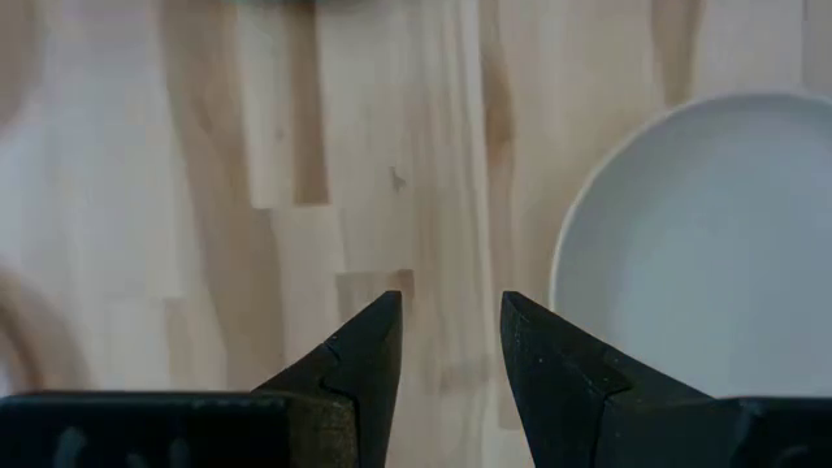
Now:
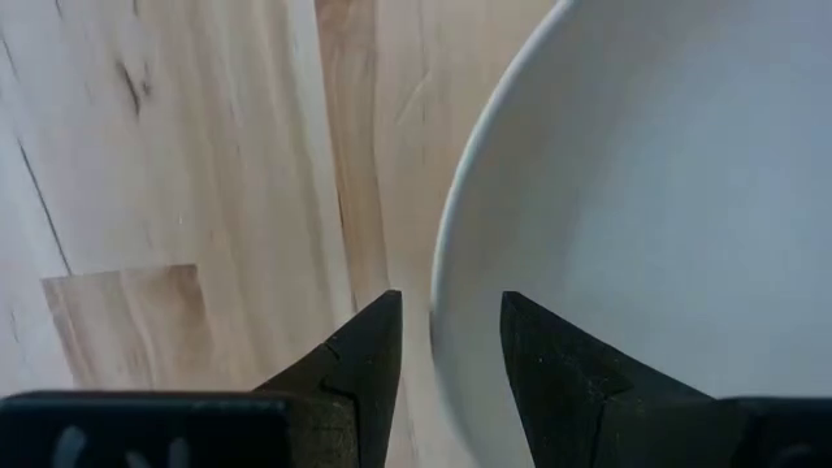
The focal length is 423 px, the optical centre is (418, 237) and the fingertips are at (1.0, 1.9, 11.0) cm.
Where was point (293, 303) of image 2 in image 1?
[462, 302]
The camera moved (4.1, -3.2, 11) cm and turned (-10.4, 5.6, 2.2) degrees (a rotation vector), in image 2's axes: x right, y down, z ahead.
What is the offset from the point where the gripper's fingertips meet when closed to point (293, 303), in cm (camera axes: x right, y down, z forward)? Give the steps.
Match in image 1: (462, 302)
Lens distortion: small
Without the rotation = (462, 302) rotated by (10.4, -5.6, -2.2) degrees = (421, 224)
Shift in x = 421 - 293 = 128 px
Pixels from centre = 421 - 418 = 3 px
Depth = (focal length * move right - pixels from centre * move ahead) / shift = (423 * 4.1 - 3 * 11) / 128 = (1734.3 - 33) / 128 = 1701.3 / 128 = 13.3 cm
Right of the camera = (x - centre x) * depth / focal length = (293 - 418) * 13.3 / 423 = -3.9 cm
Down from the camera = (y - centre y) * depth / focal length = (303 - 237) * 13.3 / 423 = 2.1 cm
Offset = (right, down, depth) - fingertips = (-3.9, 2.1, 13.3) - (1.0, 1.9, 11.0) = (-4.9, 0.2, 2.3) cm
Would the fingertips close on that exact spot? no
